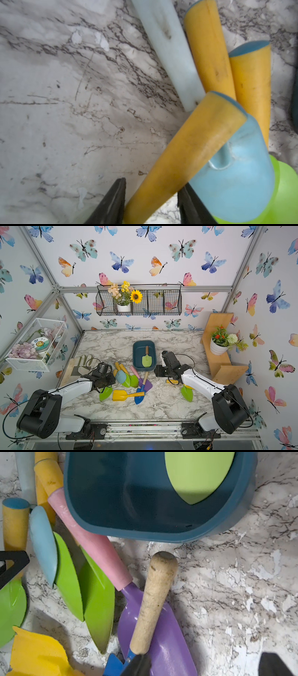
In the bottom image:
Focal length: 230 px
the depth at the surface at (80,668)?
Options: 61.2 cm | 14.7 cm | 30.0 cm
30.0 cm
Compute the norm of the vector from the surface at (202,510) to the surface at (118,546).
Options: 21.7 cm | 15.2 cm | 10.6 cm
10.6 cm
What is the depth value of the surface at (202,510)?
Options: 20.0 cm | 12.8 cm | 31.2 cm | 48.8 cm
20.0 cm
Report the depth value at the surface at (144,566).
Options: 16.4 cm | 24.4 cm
24.4 cm
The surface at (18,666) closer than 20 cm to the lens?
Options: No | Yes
No
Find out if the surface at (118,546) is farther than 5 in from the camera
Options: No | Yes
Yes
